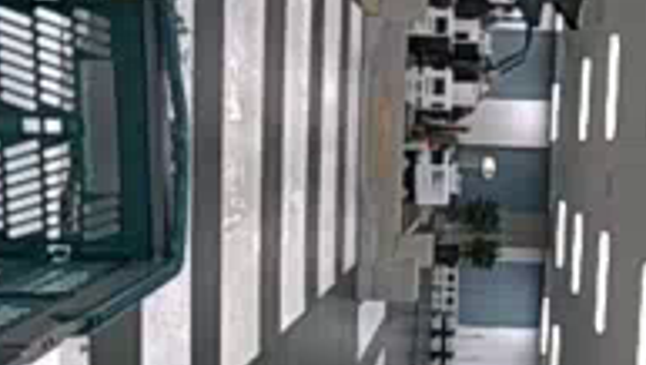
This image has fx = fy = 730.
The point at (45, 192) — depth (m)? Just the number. 0.531
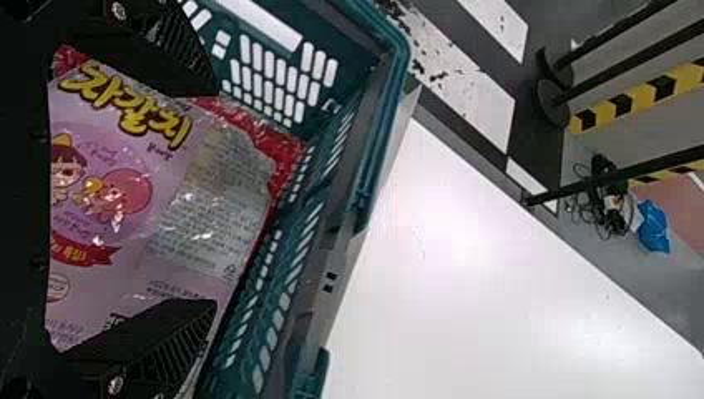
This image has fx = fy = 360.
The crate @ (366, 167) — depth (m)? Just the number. 0.170
